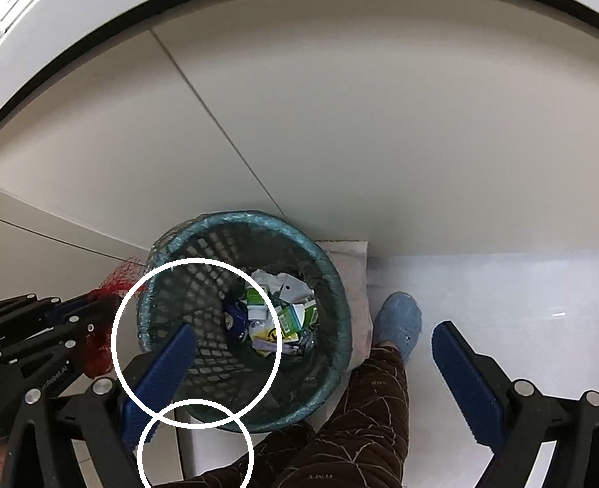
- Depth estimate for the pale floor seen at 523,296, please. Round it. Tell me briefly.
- It's roughly 69cm from the lens.
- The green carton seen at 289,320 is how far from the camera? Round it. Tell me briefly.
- About 54cm.
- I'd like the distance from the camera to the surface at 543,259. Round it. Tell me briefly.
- 69cm or so.
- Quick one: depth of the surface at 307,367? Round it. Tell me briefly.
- The surface at 307,367 sits about 39cm away.
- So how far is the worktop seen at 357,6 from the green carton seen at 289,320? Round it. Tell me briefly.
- 51cm or so.
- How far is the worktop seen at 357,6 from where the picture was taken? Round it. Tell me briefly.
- The camera is 10cm from the worktop seen at 357,6.
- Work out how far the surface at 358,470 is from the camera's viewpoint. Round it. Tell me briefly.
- Maybe 26cm.
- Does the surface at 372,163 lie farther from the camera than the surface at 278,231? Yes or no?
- No.
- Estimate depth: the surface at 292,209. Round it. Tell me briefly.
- Around 39cm.
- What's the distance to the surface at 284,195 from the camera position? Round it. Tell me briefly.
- Roughly 34cm from the viewpoint.
